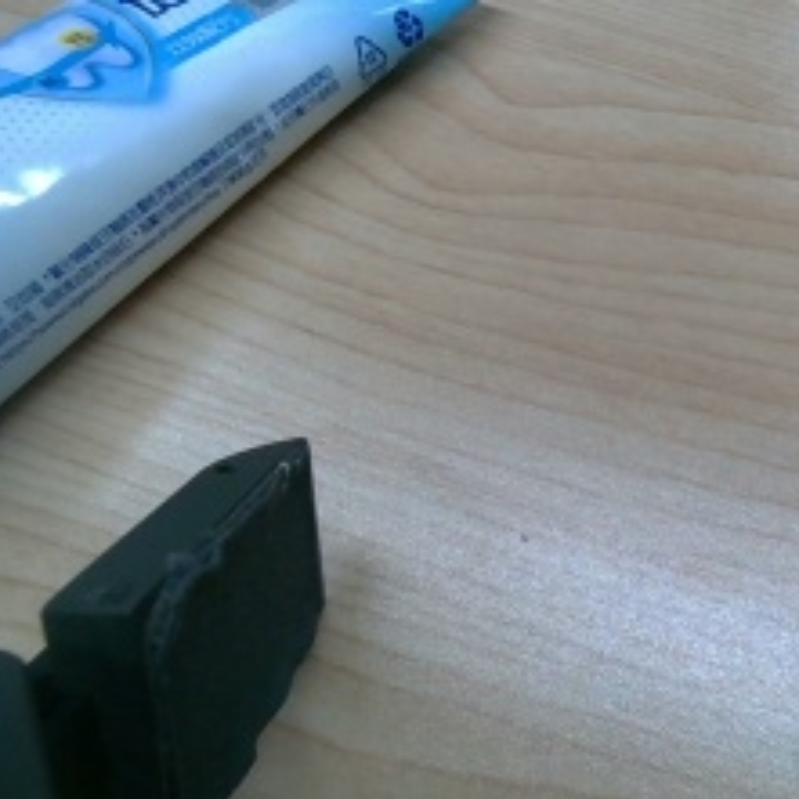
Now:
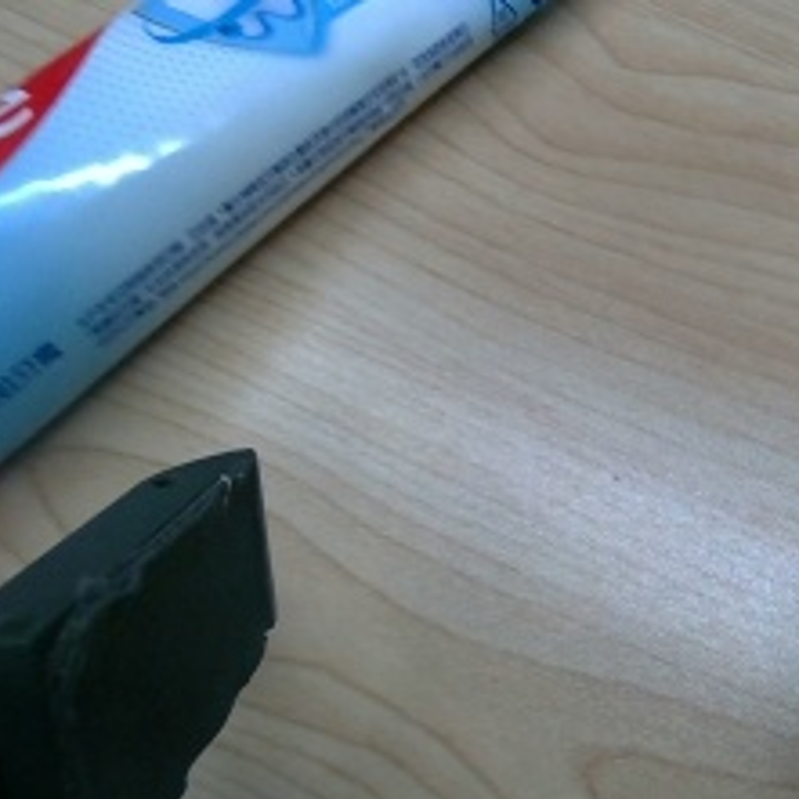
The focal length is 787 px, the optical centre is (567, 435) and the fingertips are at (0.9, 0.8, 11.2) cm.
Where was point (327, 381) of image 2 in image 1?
[187, 460]
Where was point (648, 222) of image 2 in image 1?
[545, 255]
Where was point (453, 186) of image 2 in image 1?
[329, 237]
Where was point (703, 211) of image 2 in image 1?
[603, 239]
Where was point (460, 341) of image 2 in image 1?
[339, 402]
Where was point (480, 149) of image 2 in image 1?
[357, 197]
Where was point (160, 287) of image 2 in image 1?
out of view
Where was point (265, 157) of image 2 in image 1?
[99, 214]
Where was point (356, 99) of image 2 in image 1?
[206, 149]
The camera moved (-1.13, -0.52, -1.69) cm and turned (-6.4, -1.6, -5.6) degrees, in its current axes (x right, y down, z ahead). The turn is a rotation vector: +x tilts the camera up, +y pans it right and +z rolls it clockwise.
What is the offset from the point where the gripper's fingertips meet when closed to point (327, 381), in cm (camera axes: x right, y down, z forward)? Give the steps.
Same point in image 1: (187, 460)
Lens distortion: small
Without the rotation = (187, 460) rotated by (6.4, 1.6, 5.6) degrees = (215, 336)
Parallax in x = 215 - 327 = -112 px
Pixels from centre = 215 - 567 = -352 px
Depth = (focal length * move right - pixels from centre * move ahead) / parallax = (787 * (-1.13) - (-352) * (-1.69)) / (-112) = (-889.31 - 594.88) / (-112) = -1484.19 / (-112) = 13.3 cm
Right of the camera = (x - centre x) * depth / focal length = (327 - 567) * 13.3 / 787 = -4.1 cm
Down from the camera = (y - centre y) * depth / focal length = (381 - 435) * 13.3 / 787 = -0.9 cm
Offset = (right, down, depth) - fingertips = (-4.1, -0.9, 13.3) - (0.9, 0.8, 11.2) = (-5.0, -1.7, 2.1) cm
Between the fingers? no
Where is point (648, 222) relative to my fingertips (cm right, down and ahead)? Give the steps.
Same point in image 1: (545, 255)
Lens distortion: small
Without the rotation = (545, 255) rotated by (6.4, 1.6, 5.6) degrees = (589, 160)
Parallax in y = 160 - 222 = -62 px
Pixels from centre = 160 - 435 = -275 px
Depth = (focal length * move down - pixels from centre * move ahead) / parallax = (787 * (-0.52) - (-275) * (-1.69)) / (-62) = (-409.24 - 464.75) / (-62) = -873.99 / (-62) = 14.1 cm
Right of the camera = (x - centre x) * depth / focal length = (648 - 567) * 14.1 / 787 = 1.5 cm
Down from the camera = (y - centre y) * depth / focal length = (222 - 435) * 14.1 / 787 = -3.8 cm
Offset = (right, down, depth) - fingertips = (1.5, -3.8, 14.1) - (0.9, 0.8, 11.2) = (0.6, -4.6, 2.9) cm
Between the fingers? no
